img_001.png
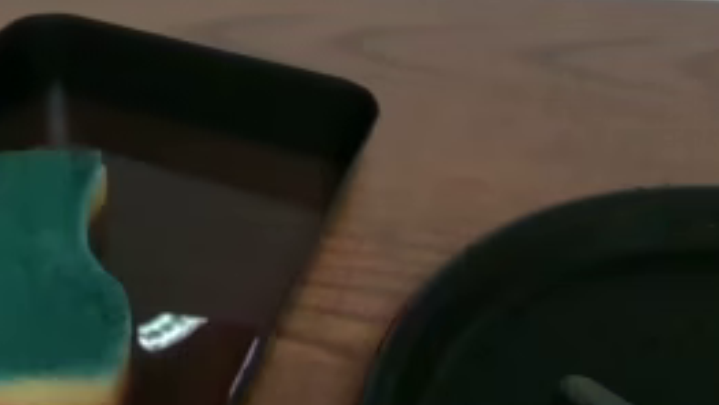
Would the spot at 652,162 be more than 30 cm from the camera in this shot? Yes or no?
yes
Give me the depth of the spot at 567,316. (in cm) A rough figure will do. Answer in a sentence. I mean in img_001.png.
The distance between the lens and the spot at 567,316 is 36 cm.
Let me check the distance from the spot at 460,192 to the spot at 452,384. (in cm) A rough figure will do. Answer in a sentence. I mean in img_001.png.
The spot at 452,384 lies at a distance from the spot at 460,192 of about 12 cm.
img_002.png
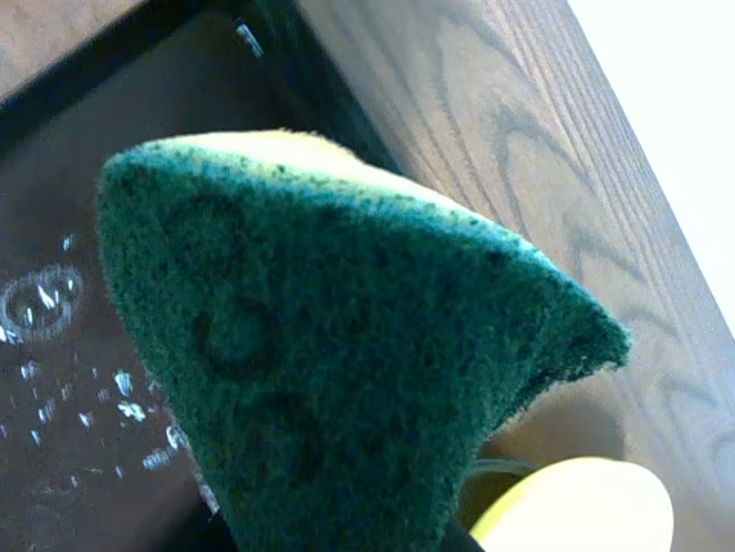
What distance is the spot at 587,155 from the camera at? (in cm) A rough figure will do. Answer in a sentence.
Looking through the camera, the spot at 587,155 is about 37 cm away.
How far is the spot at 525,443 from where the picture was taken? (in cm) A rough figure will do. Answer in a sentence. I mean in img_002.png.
The estimated depth of the spot at 525,443 from the camera is 38 cm.
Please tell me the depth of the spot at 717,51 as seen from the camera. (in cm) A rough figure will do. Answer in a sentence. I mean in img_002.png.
The spot at 717,51 appears at a camera distance of 30 cm.
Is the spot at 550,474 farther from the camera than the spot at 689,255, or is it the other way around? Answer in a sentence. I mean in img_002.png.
Of the spot at 550,474 and the spot at 689,255, the one sitting further away is the spot at 689,255.
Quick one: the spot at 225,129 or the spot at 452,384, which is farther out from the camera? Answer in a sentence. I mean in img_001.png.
Between the spot at 452,384 and the spot at 225,129, the greater distance from the camera belongs to the spot at 225,129.
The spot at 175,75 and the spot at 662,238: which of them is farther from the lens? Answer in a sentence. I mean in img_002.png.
Comparing the spot at 662,238 and the spot at 175,75, the more distant object is the spot at 662,238.
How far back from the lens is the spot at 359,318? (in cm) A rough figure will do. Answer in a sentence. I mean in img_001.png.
The spot at 359,318 sits 35 cm from the camera.
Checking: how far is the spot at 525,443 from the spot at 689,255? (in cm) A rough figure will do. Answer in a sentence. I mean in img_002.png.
The spot at 525,443 and the spot at 689,255 sit about 24 cm from each other.
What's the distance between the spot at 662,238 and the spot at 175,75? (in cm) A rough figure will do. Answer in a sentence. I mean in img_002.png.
The distance separating the spot at 662,238 and the spot at 175,75 is roughly 40 cm.
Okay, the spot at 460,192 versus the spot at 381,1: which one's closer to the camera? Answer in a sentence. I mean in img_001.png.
Of the spot at 460,192 and the spot at 381,1, the lower depth value goes to the spot at 460,192.
